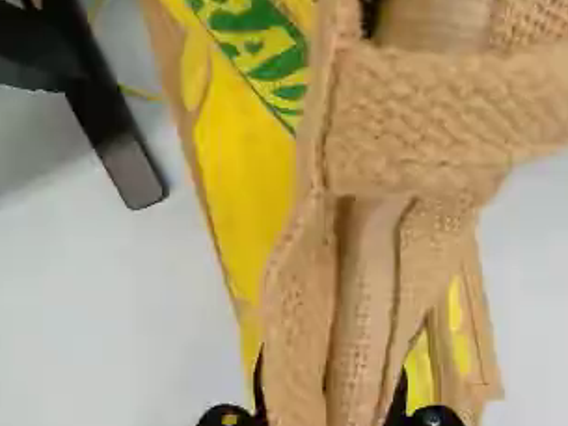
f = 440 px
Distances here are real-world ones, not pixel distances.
The vector from point x=64, y=175 to point x=62, y=4 has a length of 0.257 metres.
Judging by eye, point x=84, y=49 is 0.693 metres from the camera.
The picture puts point x=135, y=372 at a depth of 0.796 metres.
From where the picture was taken, point x=17, y=274 is about 0.795 metres away.
The camera sees point x=66, y=244 at a depth of 0.781 metres.
The depth at point x=140, y=58 is 0.734 metres.
